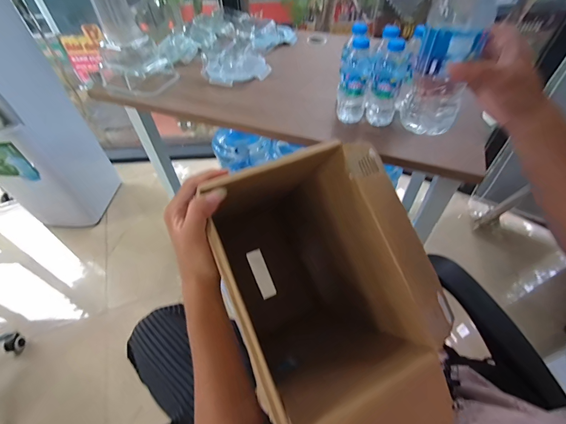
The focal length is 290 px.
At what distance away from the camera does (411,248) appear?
1.175 ft

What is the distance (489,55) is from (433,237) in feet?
3.842

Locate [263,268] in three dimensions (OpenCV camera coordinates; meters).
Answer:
(-0.044, 0.127, 0.653)

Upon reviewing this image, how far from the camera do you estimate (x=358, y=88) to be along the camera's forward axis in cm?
59.8

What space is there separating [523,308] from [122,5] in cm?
154.7

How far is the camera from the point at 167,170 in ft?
3.597

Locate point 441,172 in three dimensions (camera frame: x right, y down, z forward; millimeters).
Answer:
(306, -77, 566)

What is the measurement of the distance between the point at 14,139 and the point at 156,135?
49.9 cm

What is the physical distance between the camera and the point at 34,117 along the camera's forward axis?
108.5 centimetres

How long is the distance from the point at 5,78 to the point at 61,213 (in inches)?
22.70

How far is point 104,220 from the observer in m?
1.420

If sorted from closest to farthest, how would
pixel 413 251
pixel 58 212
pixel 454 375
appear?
pixel 413 251 < pixel 454 375 < pixel 58 212

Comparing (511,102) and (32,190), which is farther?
(32,190)

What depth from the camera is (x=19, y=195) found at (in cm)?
124.4

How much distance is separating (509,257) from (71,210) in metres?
1.917

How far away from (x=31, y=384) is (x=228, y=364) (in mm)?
1282

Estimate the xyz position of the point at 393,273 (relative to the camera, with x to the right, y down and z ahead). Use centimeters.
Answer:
(12.7, 7.1, 33.7)

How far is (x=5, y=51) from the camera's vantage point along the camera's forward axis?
0.978m

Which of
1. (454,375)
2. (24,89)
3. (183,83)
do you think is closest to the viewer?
(454,375)

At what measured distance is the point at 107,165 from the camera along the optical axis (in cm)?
146.4

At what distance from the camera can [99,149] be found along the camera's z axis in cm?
141.1

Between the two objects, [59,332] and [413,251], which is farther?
[59,332]

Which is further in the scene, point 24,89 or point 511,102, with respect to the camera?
point 24,89
